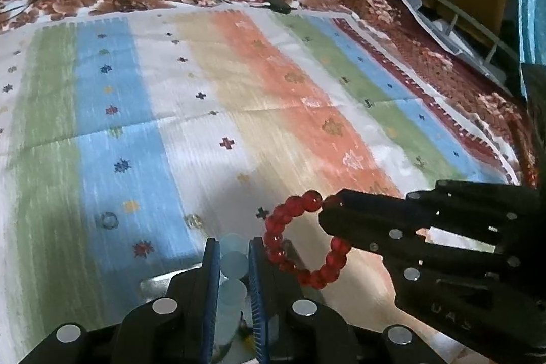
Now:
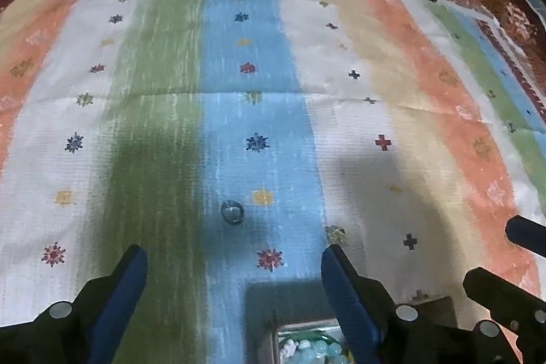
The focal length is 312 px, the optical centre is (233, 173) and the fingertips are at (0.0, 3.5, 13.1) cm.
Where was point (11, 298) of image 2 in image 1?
out of view
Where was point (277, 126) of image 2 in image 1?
[137, 150]
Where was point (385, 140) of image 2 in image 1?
[229, 141]
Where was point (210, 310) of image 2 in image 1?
[104, 295]
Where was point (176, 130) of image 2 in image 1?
[61, 168]
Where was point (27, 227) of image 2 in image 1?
out of view
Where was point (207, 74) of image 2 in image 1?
[81, 121]
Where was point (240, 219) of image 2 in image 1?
[116, 224]
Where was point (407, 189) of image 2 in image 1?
[255, 175]
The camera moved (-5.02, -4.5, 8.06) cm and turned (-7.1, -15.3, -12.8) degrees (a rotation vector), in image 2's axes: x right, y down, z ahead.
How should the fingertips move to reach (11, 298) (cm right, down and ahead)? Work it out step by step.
Match in image 1: out of view, so can't triangulate
Depth by eye ≈ 20.1 cm
Right of the camera ≈ -19.0 cm
Down from the camera ≈ 10.7 cm
From the fingertips = (right, down, depth) − fingertips = (-19.0, 10.7, 20.1) − (0.0, 3.5, 13.1) = (-19.0, 7.2, 7.0) cm
Between the fingers? no
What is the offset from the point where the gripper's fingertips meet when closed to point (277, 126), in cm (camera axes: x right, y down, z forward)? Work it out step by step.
Match in image 1: (137, 150)
Lens distortion: too large to triangulate
Depth by eye ≈ 31.8 cm
Right of the camera = (x − centre x) × depth ÷ focal length = (277 − 233) × 31.8 ÷ 312 = 4.5 cm
Down from the camera = (y − centre y) × depth ÷ focal length = (126 − 173) × 31.8 ÷ 312 = -4.8 cm
From the fingertips = (right, down, depth) − fingertips = (4.5, -4.8, 31.8) − (0.0, 3.5, 13.1) = (4.5, -8.3, 18.7) cm
Between the fingers? no
